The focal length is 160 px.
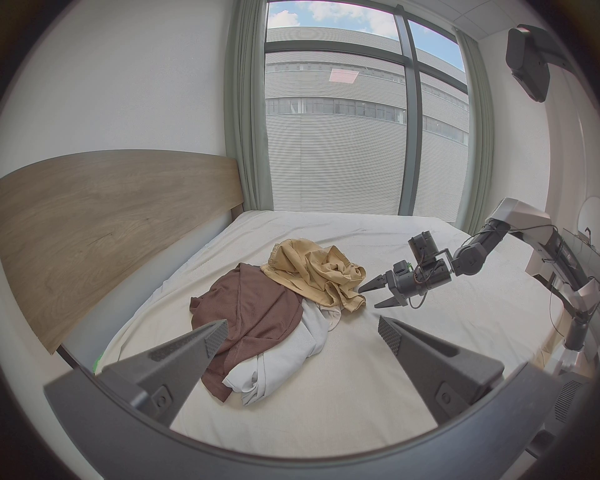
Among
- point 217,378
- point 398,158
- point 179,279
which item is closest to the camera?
point 217,378

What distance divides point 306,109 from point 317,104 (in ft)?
0.382

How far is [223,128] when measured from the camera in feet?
3.614

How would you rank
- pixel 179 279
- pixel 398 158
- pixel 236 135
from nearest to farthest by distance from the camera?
1. pixel 179 279
2. pixel 236 135
3. pixel 398 158

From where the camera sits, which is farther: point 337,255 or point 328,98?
point 328,98

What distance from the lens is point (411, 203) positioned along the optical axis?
1.405 metres

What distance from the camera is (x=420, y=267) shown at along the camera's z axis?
28.7cm

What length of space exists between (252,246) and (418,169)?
161.8 cm

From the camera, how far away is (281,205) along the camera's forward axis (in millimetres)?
1539

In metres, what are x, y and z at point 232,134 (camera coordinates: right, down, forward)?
(-0.564, -0.883, 1.154)

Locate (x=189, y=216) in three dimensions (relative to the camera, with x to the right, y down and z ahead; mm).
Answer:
(-536, -116, 694)

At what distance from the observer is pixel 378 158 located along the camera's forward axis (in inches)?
53.87

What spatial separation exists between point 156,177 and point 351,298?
2.661ft

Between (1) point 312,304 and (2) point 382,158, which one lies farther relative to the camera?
(2) point 382,158

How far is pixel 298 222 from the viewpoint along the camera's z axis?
1.124 metres

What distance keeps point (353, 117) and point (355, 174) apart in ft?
1.776

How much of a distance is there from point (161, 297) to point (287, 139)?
147.3 centimetres

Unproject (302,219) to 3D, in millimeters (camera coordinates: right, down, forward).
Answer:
(20, -157, 1205)

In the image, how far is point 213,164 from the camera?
0.906m

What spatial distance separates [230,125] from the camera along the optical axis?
1.118m

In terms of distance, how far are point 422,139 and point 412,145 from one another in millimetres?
131

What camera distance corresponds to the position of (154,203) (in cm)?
47.9

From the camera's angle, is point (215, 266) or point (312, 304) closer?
point (312, 304)
